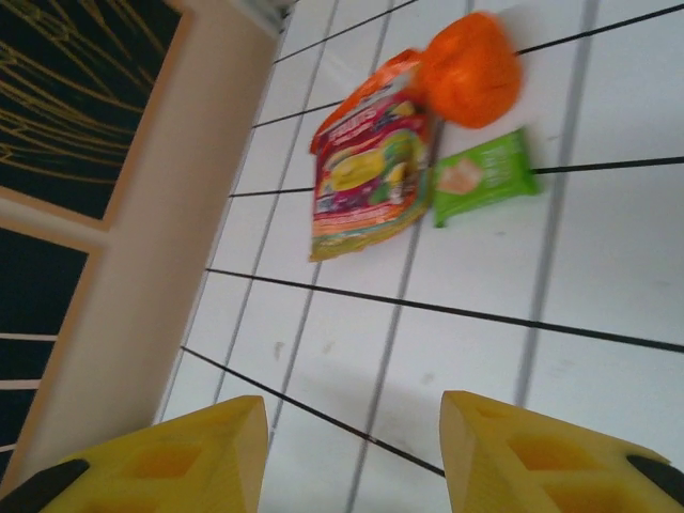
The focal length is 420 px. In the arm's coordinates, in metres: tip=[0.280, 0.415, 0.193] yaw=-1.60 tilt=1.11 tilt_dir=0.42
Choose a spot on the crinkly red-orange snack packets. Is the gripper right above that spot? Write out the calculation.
Crinkly red-orange snack packets: at (370, 171)
Where the gripper would land: (586, 448)
Gap right in the image ≈ -0.087 m
Gap up in the image ≈ 0.194 m
Image right, in the arm's axes = (cos(yaw), sin(yaw)) = (cos(-1.60), sin(-1.60)) = (-0.029, -1.000)
Image up, in the arm's axes = (-sin(yaw), cos(yaw)) = (1.000, -0.029)
Move = gap right × image right + gap up × image up = -0.087 × (-0.029, -1.000) + 0.194 × (1.000, -0.029) = (0.197, 0.081) m
Goal = tip + move = (0.280, 0.415) + (0.197, 0.081) = (0.477, 0.496) m
Distance to move = √(0.197² + 0.081²) = 0.213 m
Lined up (within 0.02 m)? 0.213 ≥ 0.02, so no
